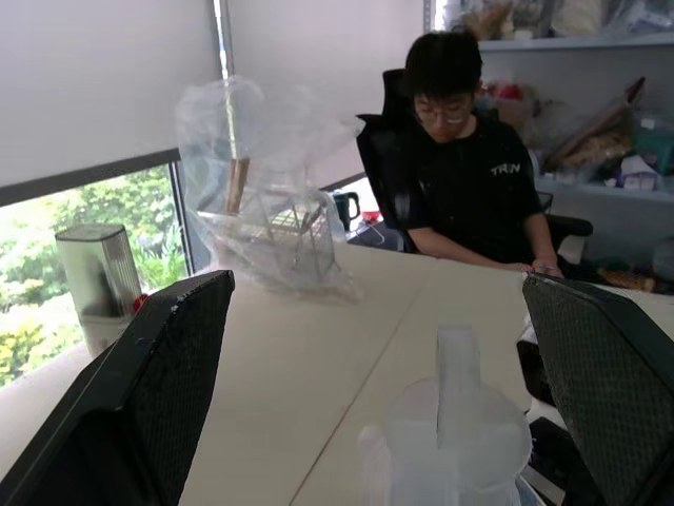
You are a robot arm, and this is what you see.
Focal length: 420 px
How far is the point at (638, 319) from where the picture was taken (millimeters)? Depth: 70 mm.
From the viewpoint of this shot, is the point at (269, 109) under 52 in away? yes
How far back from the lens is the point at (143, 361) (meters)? The camera is 0.061 m from the point at (143, 361).
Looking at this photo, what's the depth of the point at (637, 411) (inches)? Around 2.5 in.
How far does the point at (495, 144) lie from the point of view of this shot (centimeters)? The camera is 98.8 cm from the point at (495, 144).
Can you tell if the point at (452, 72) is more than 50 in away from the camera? no
